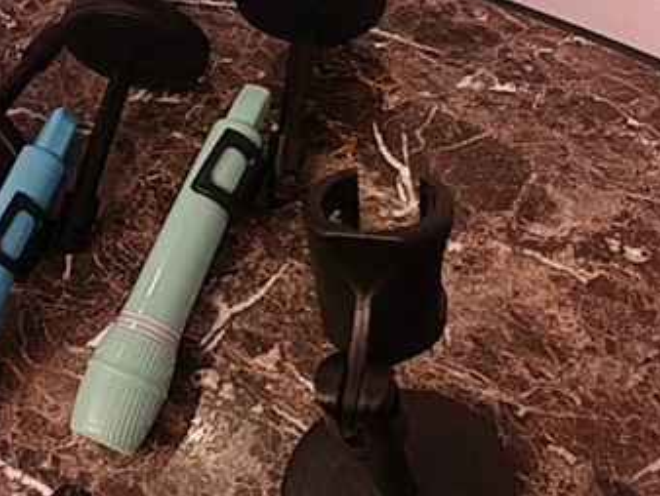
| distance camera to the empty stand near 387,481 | 10.1 in |
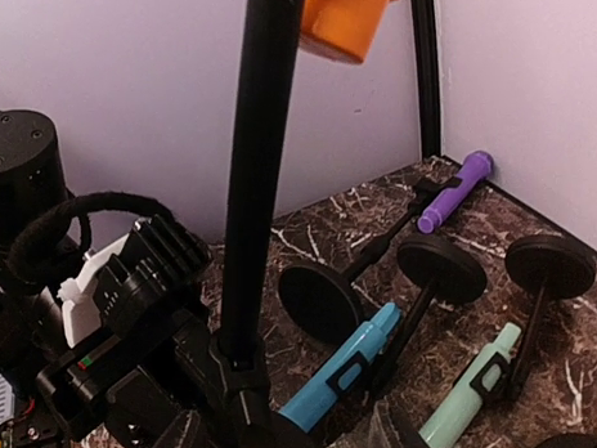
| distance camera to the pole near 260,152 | 3.9 in |
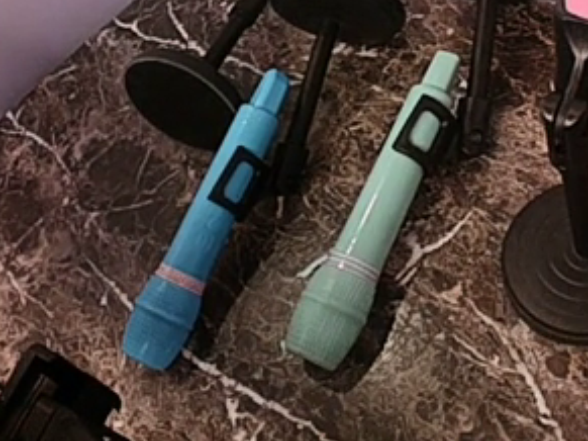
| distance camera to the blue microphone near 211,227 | 19.1 in |
